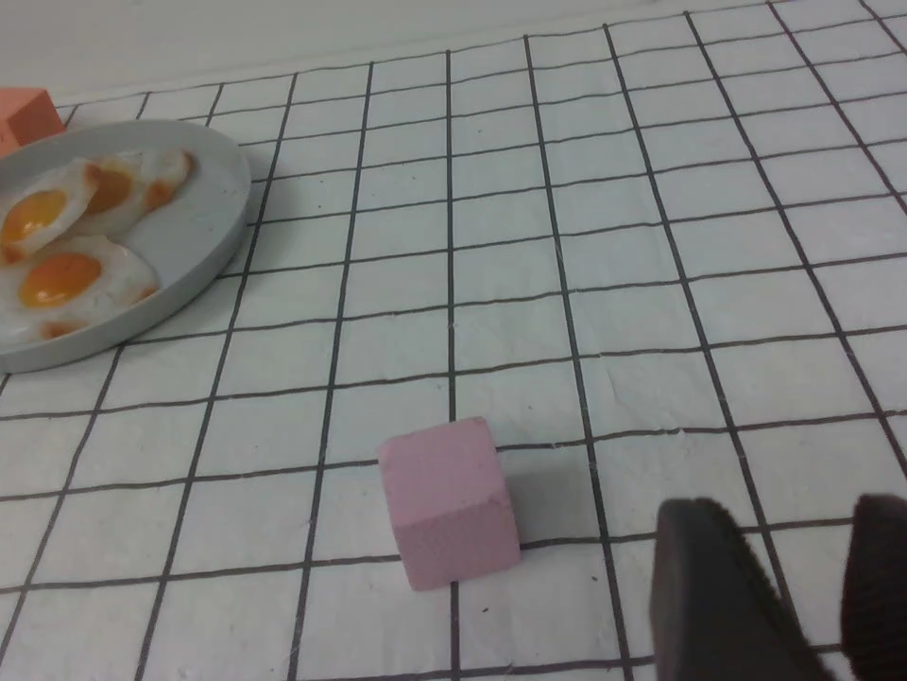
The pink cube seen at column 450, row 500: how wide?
~3.5 cm
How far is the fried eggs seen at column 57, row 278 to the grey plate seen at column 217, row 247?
~8.3 cm
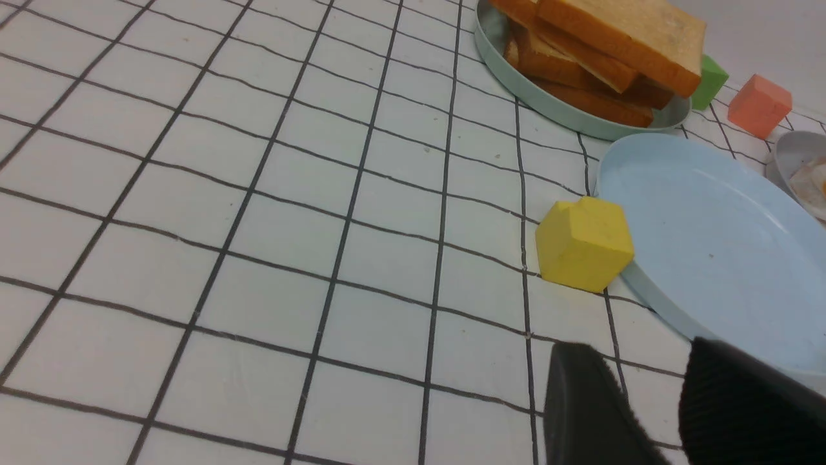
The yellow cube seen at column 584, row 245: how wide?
~4.7 cm
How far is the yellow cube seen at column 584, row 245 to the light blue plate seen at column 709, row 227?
~15.1 cm
